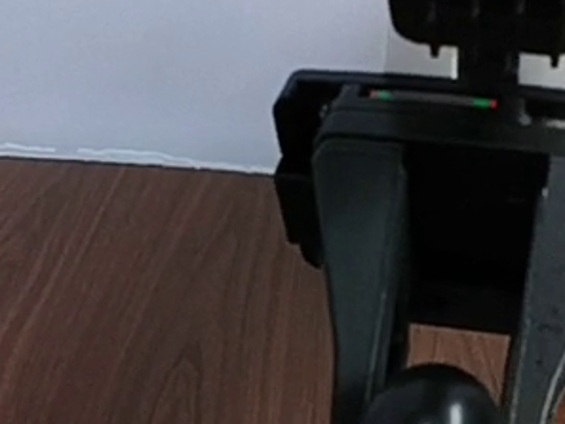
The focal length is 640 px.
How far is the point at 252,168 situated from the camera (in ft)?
2.328

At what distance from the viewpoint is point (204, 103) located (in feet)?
2.214

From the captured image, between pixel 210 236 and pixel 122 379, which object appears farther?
pixel 210 236

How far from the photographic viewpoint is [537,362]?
4.11 inches

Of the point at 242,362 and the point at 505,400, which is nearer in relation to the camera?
the point at 505,400

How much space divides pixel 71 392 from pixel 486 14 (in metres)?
0.388

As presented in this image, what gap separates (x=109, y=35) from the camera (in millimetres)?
647

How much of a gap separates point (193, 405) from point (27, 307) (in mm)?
168

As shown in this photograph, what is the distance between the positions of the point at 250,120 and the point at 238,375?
1.077ft

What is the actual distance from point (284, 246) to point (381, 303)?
43.2 centimetres

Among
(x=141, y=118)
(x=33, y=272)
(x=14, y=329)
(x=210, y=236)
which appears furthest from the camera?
(x=141, y=118)

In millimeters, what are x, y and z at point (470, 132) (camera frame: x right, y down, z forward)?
(40, -17, 131)

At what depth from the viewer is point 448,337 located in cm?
46.0

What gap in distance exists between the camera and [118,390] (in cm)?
41.2

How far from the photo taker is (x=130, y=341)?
0.451 meters

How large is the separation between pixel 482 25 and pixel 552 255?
0.044 metres

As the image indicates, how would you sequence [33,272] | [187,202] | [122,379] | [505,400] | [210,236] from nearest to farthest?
[505,400] < [122,379] < [33,272] < [210,236] < [187,202]

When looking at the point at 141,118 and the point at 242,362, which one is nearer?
the point at 242,362

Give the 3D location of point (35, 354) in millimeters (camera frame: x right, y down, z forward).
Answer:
(-181, 100, 435)

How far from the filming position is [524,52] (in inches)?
4.14

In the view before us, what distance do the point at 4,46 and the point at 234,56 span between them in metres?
0.267

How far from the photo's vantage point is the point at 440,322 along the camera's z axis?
0.164 m

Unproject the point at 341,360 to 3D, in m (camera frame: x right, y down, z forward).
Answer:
(0.011, 0.027, 0.113)
